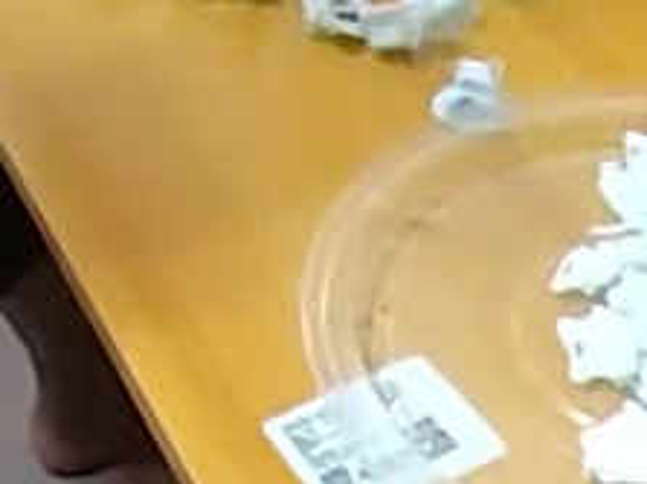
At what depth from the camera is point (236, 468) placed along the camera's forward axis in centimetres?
49.1

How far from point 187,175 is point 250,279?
6.1 centimetres

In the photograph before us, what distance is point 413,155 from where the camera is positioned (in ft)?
1.968

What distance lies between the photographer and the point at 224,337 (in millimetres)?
539

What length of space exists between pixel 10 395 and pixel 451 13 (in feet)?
2.080

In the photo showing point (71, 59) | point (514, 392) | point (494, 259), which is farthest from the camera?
point (71, 59)

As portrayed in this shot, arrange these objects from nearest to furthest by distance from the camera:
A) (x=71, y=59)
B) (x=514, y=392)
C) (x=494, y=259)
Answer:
(x=514, y=392) → (x=494, y=259) → (x=71, y=59)

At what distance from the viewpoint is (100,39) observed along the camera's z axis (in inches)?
26.76

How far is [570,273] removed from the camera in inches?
21.39

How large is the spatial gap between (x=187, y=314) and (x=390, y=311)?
6.7 centimetres

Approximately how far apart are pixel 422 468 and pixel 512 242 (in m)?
0.116

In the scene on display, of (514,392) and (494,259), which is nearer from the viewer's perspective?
(514,392)

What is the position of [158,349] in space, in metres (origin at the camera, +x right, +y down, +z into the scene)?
(-0.053, 0.034, 0.529)

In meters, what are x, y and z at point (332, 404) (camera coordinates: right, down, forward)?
(0.003, 0.050, 0.508)

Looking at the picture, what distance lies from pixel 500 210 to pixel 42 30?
0.216m

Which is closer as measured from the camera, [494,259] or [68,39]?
[494,259]

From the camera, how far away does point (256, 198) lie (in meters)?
0.596

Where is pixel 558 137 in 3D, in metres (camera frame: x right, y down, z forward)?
(0.087, -0.039, 0.616)

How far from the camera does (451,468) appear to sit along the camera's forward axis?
48.8 centimetres

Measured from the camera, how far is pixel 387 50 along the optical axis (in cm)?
65.7

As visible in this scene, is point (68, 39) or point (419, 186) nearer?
point (419, 186)

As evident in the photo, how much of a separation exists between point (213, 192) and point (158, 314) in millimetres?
68

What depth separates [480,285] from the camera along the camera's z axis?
1.836 ft
